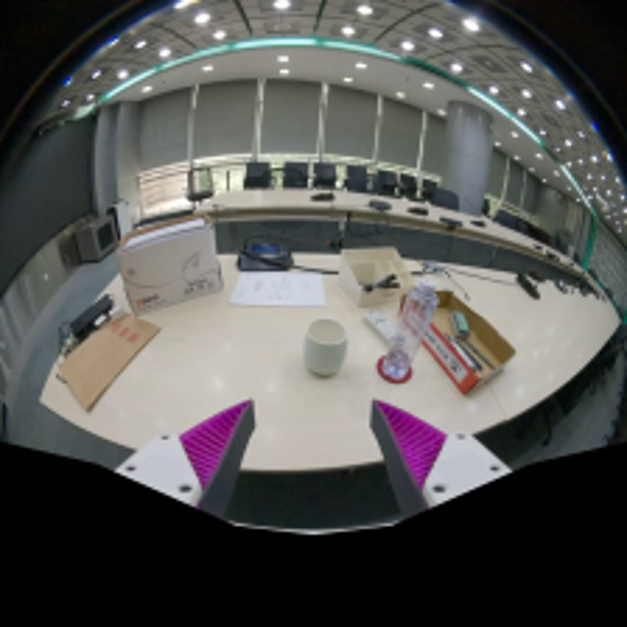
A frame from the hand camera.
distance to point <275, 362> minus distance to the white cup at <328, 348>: 3 in
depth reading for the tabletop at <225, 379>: 19 in
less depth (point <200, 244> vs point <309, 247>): point <200, 244>
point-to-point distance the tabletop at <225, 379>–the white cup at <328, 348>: 9 in
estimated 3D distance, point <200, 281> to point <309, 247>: 60 in
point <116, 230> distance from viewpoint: 113 in
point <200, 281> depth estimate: 28 in
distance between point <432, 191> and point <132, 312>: 263 in
